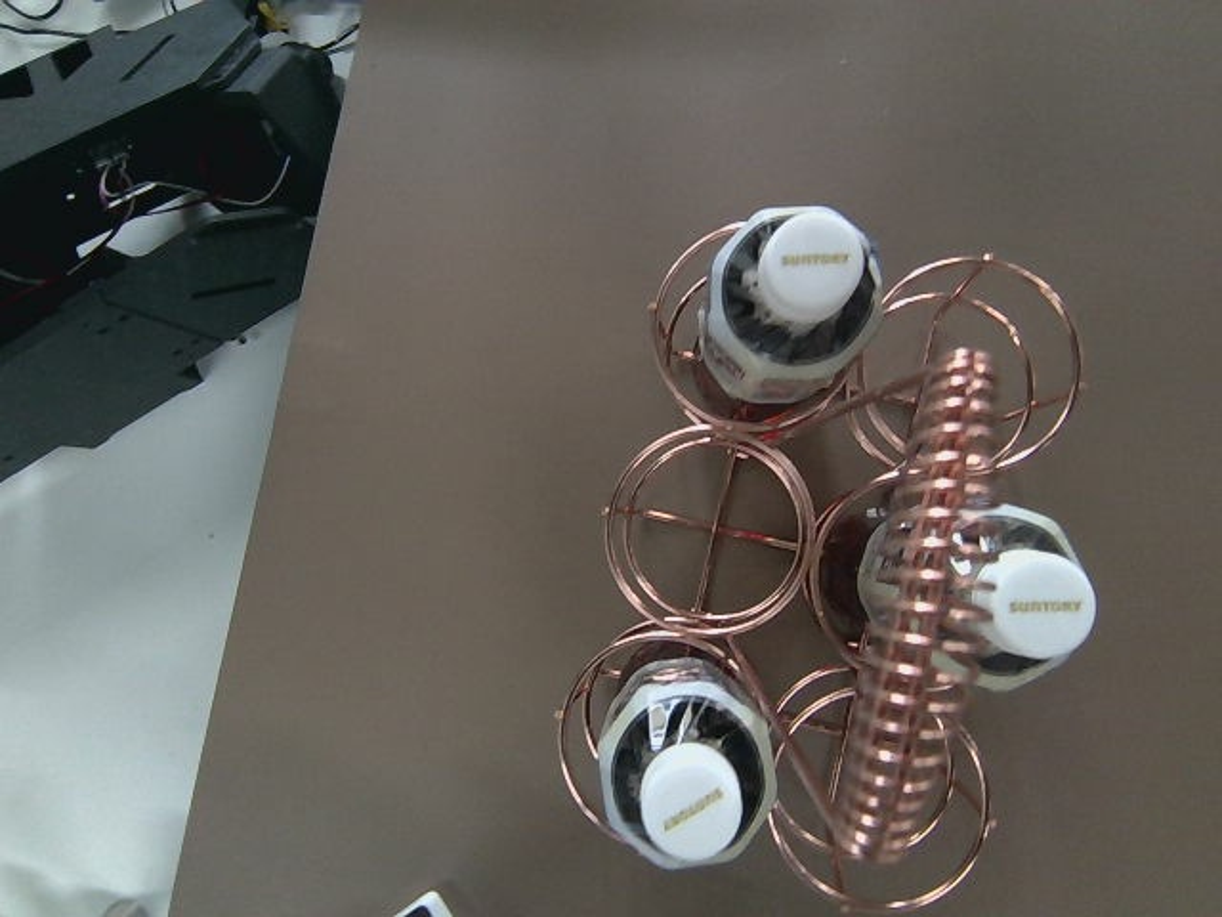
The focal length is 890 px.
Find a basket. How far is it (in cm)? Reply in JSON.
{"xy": [716, 543], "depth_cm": 48.2}
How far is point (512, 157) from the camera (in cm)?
51.3
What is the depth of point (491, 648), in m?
0.498
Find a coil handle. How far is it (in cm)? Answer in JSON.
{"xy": [927, 574], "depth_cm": 22.7}
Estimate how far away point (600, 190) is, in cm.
50.4
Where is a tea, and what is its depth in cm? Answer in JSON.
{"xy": [747, 331], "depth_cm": 30.2}
